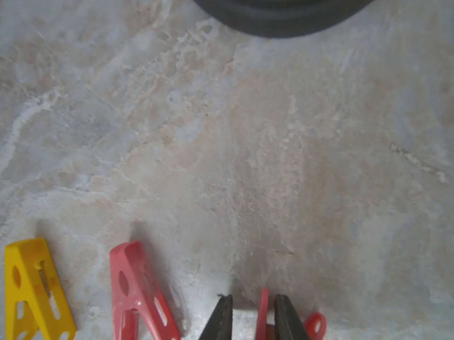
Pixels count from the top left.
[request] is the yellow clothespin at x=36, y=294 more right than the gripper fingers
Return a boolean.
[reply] false
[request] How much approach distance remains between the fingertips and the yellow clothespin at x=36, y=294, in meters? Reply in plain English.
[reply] In the pointing direction, the distance still to close between the jaws and the yellow clothespin at x=36, y=294 is 0.006 meters.
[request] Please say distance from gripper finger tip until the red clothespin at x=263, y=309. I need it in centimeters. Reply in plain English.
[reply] Measured from the fingertips, the red clothespin at x=263, y=309 is 0.5 centimeters away.
